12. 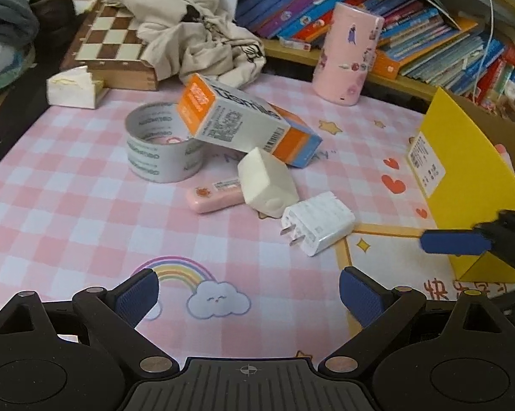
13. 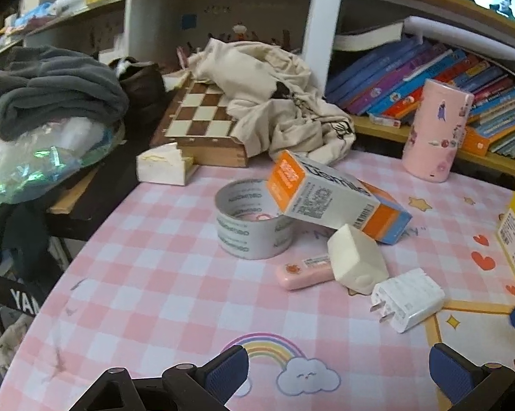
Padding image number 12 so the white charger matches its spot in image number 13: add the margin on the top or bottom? top
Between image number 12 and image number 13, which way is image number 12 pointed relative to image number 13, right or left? right
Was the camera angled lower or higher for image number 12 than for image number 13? lower
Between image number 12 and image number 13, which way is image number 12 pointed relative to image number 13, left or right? right
